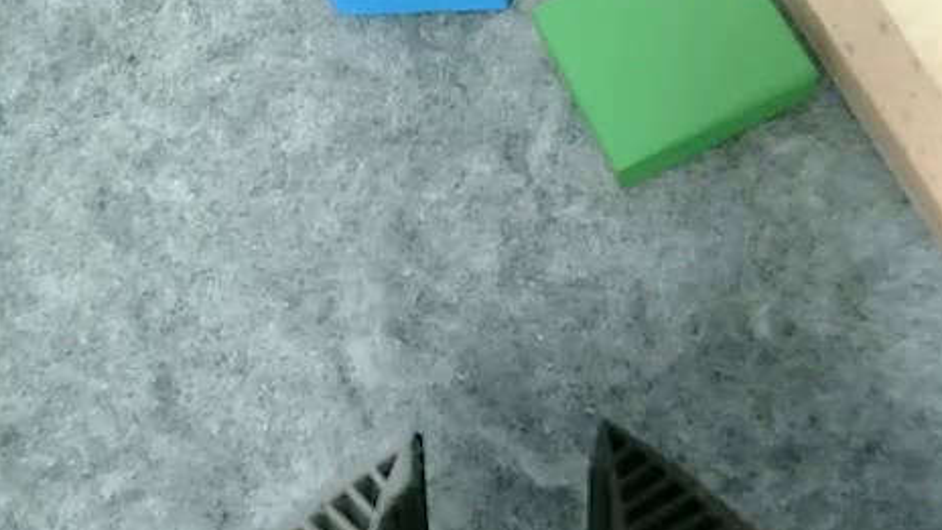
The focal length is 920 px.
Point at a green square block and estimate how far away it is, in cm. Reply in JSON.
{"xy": [670, 43], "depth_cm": 14.6}
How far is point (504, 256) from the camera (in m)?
0.153
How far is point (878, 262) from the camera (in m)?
0.138
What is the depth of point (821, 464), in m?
0.133
